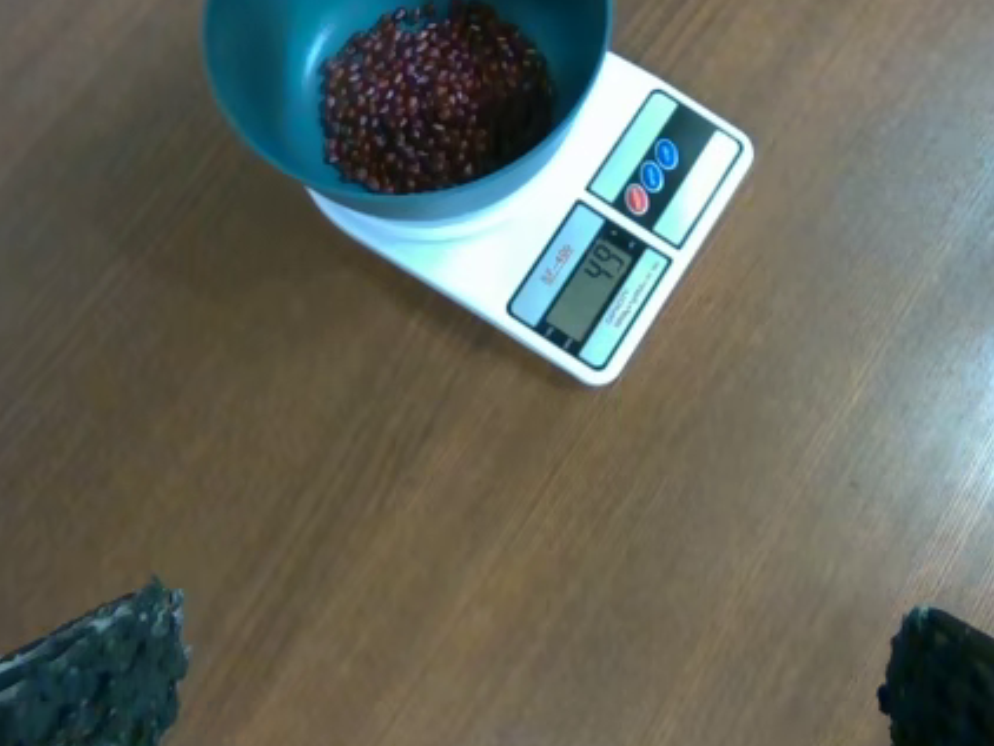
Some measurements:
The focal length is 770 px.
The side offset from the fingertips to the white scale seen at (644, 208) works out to five centimetres to the right.
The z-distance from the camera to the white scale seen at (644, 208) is thirty-eight centimetres.
